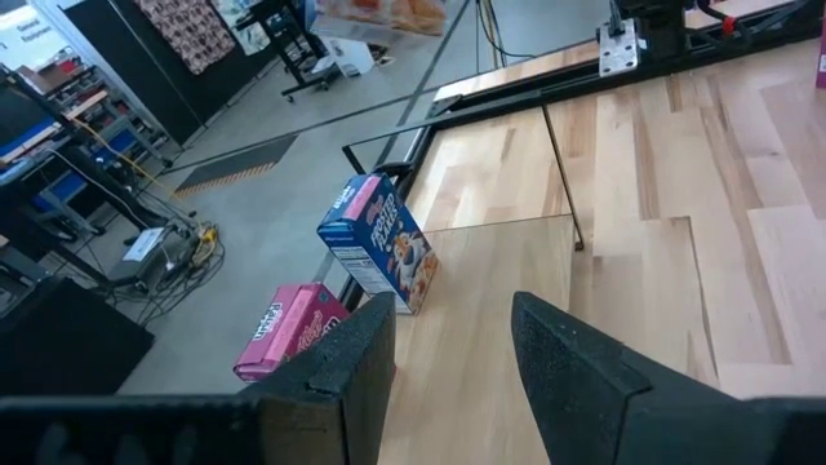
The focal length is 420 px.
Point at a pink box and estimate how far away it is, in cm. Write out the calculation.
Position in the image: (305, 311)
Opposite edges: (235, 364), (328, 290)
Apparent size = √((328 − 235)² + (364 − 290)²) = 119 px
Real size ≈ 7.7 cm
Distance = focal length × real size / apparent size = 420 × 7.7 / 119 = 27.2 cm
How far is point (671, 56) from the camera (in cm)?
56.6
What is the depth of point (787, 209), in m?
0.363
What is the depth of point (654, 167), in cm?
46.8
